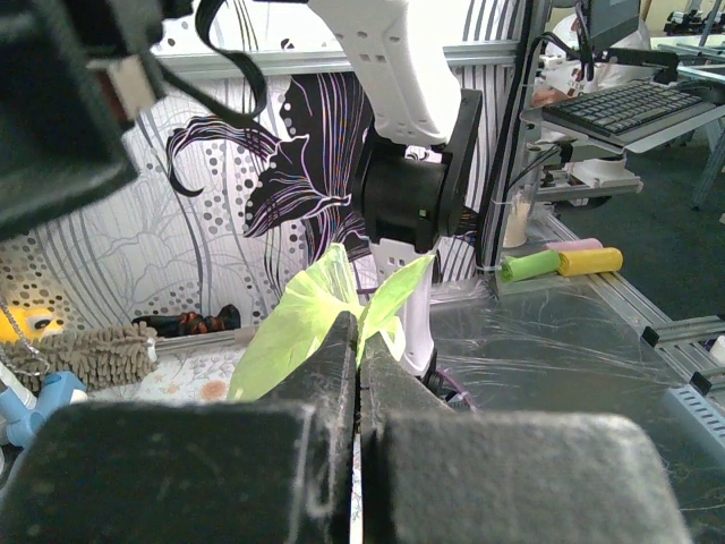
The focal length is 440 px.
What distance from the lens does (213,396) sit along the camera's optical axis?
696mm

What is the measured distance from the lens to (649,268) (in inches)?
88.36

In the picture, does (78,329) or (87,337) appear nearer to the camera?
(87,337)

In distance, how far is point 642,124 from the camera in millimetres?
637

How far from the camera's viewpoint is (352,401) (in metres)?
0.09

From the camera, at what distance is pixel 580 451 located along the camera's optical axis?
33mm

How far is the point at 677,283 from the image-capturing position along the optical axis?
216.2 centimetres

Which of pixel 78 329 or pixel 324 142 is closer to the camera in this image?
pixel 324 142

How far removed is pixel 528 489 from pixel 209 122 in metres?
0.74

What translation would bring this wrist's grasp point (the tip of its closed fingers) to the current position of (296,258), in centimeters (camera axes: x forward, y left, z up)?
(69.4, 12.5, 5.4)

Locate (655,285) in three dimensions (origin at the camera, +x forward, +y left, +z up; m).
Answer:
(2.144, -1.445, -0.029)

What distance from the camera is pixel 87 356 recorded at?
695 mm

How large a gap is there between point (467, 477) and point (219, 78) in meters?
0.72

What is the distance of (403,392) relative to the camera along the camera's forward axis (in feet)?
0.28

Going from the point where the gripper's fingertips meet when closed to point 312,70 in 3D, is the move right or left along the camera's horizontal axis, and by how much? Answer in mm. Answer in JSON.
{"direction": "left", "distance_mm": 72}

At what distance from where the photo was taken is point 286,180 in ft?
2.46

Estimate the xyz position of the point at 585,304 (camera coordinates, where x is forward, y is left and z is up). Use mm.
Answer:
(870, -443, -50)

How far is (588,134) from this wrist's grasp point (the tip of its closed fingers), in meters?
0.63

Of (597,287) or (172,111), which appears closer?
(172,111)

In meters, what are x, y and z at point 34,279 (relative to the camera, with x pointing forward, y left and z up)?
(0.778, 0.588, 0.000)

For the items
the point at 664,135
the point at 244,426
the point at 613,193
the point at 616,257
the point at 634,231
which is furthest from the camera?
the point at 634,231

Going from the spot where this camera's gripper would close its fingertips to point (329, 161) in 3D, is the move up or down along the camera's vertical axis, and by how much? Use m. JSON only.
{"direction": "up", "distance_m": 0.215}

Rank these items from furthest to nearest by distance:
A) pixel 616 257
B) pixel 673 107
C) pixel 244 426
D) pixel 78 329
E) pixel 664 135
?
1. pixel 616 257
2. pixel 78 329
3. pixel 673 107
4. pixel 664 135
5. pixel 244 426

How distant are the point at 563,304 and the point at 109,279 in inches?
34.31

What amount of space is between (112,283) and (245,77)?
17.87 inches

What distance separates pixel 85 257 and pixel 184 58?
0.40m

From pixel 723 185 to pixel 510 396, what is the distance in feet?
10.74
